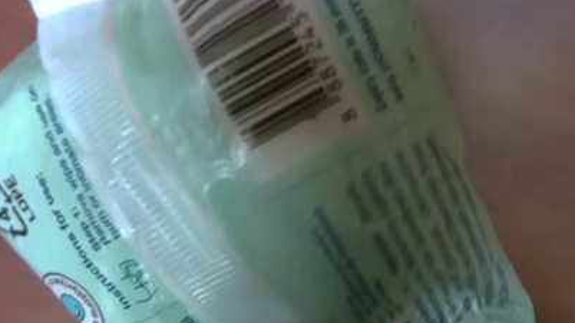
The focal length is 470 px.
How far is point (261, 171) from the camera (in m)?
0.094
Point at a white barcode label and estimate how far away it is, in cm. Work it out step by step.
Position in the image: (254, 38)
Edge pixels: (210, 83), (320, 24)
Apparent span = √((320 − 210)² + (83 − 24)²) = 125 px
Real span ≈ 2.5 cm
Depth = focal length × real span ÷ apparent span = 470 × 2.5 ÷ 125 = 9.4 cm
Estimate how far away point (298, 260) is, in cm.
9.7
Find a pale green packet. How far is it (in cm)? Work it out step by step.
Position in the image: (250, 96)
Edge pixels: (168, 285), (463, 154)
Apparent span = √((463 − 168)² + (285 − 154)²) = 323 px
Real span ≈ 6.8 cm
Depth = focal length × real span ÷ apparent span = 470 × 6.8 ÷ 323 = 9.9 cm
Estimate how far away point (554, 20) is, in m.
0.093
